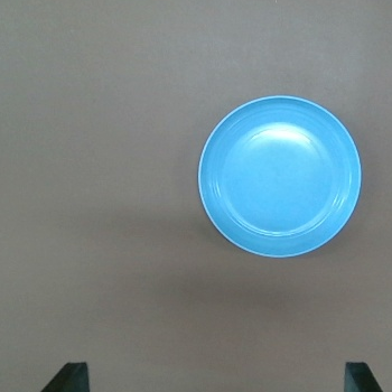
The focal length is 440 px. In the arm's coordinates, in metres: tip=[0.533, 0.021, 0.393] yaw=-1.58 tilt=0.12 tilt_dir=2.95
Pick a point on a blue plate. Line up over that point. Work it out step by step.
Blue plate: pixel (278, 176)
Where the gripper would land: (243, 194)
Offset right in the image ≈ 0.043 m
Offset up in the image ≈ 0.021 m
Image right, in the arm's axes = (cos(yaw), sin(yaw)) = (cos(-1.58), sin(-1.58)) = (-0.009, -1.000)
Image up, in the arm's axes = (-sin(yaw), cos(yaw)) = (1.000, -0.009)
Move = offset right × image right + offset up × image up = 0.043 × (-0.009, -1.000) + 0.021 × (1.000, -0.009) = (0.021, -0.043) m
New position = tip + move = (0.533, 0.021) + (0.021, -0.043) = (0.554, -0.022) m
Distance to move = √(0.021² + (-0.043)²) = 0.048 m
Lined up already (within 0.02 m)? 0.048 ≥ 0.02, so no
